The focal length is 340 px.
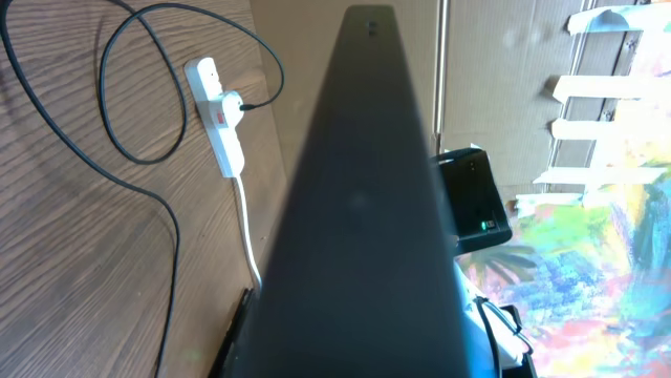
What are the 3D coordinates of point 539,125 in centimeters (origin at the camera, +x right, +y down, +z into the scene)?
(53.5, -17.1, 89.2)

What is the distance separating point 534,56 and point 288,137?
64.8 centimetres

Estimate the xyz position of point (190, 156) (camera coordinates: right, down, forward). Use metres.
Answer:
(-0.223, -0.051, 0.517)

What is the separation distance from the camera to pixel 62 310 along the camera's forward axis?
0.30 metres

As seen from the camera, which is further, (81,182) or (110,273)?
(110,273)

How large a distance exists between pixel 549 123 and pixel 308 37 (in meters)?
0.66

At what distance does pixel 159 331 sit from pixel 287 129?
632 mm

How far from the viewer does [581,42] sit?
78.4 centimetres

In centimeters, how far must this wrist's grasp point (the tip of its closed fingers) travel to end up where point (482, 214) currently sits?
15.7

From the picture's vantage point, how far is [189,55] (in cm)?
52.4

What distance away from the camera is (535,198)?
101.3cm

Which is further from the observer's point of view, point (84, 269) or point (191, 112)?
point (191, 112)

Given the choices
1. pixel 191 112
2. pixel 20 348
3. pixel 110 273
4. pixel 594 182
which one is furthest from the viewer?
pixel 594 182

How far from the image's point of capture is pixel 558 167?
37.46 inches

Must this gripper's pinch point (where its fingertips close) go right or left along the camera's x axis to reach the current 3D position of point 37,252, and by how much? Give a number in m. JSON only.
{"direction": "left", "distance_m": 0.252}

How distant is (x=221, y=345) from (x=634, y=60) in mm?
1088

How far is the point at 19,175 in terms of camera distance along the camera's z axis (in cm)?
27.4

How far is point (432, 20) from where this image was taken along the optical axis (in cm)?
78.2

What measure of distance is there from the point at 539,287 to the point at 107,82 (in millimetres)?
1360

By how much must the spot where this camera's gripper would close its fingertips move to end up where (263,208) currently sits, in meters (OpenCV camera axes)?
(-0.173, 0.010, 0.719)

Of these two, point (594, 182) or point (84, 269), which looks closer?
point (84, 269)

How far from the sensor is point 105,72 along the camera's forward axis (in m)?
0.36

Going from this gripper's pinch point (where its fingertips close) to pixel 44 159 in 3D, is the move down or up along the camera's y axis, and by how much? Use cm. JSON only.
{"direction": "up", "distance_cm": 6.1}

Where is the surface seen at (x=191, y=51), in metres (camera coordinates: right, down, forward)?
(-0.228, -0.217, 0.531)

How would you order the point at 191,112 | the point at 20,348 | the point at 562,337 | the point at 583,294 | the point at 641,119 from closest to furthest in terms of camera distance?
the point at 20,348 < the point at 191,112 < the point at 641,119 < the point at 583,294 < the point at 562,337

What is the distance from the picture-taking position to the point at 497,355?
0.39 meters

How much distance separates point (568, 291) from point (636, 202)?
39.0cm
